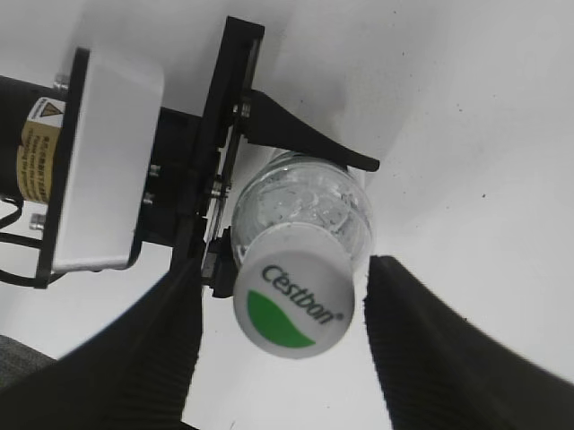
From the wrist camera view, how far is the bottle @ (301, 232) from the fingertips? 1.7 centimeters.
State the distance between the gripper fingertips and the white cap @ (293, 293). 0.3 centimeters.
